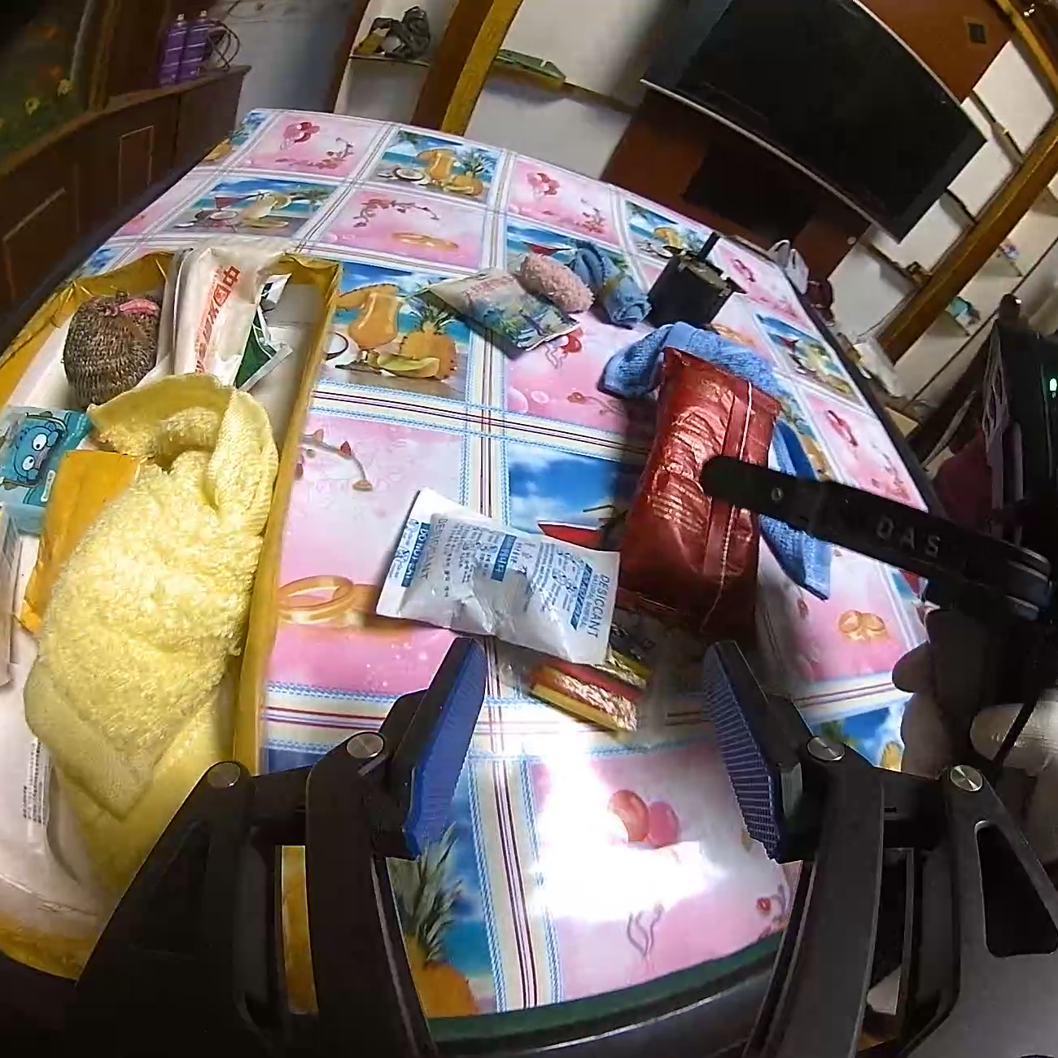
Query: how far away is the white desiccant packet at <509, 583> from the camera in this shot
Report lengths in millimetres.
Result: Around 172 millimetres
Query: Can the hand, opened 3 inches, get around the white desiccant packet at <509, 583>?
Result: Yes
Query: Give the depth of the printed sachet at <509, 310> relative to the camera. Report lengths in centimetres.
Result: Around 28.6 centimetres
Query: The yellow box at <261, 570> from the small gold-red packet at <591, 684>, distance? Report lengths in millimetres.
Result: Around 120 millimetres
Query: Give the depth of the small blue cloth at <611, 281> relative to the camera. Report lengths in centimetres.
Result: Around 33.3 centimetres
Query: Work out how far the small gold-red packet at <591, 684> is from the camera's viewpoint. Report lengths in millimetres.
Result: Around 180 millimetres
